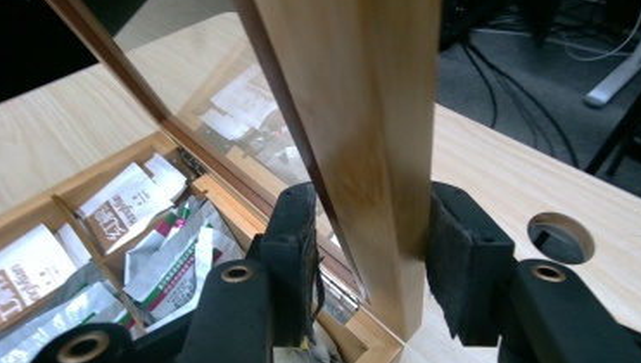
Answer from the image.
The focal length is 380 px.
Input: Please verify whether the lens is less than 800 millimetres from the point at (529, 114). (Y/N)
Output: N
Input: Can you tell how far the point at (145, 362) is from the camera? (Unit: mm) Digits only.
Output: 62
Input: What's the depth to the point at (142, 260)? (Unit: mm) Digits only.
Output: 211
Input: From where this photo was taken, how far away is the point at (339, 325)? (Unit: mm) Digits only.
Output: 184
